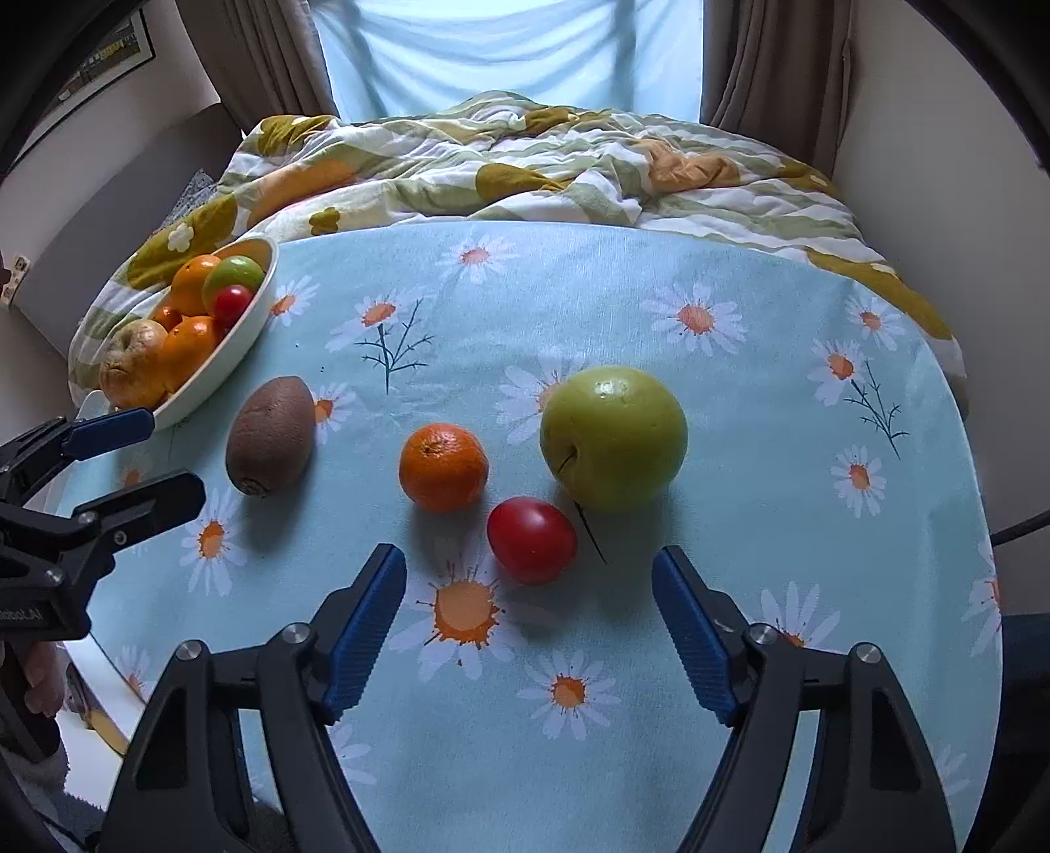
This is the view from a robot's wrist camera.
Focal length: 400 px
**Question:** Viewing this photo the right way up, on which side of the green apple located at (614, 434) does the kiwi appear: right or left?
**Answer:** left

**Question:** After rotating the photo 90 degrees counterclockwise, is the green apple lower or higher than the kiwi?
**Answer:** higher

